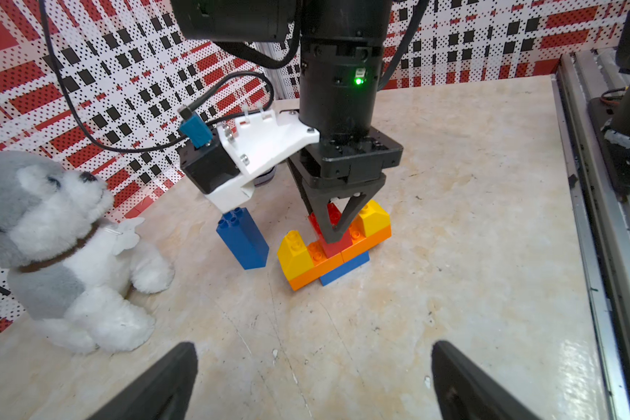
the blue base brick at (238,230) sideways correction:
86mm left.
the plush husky at (32,208) horizontal side vs hand:
Left.
forward gap from the gripper tips along the gripper's pointing direction to the blue base brick at (238,230):
191mm.
the plush husky at (32,208) forward offset from the jaw tips along the gripper's pointing direction:
144mm.
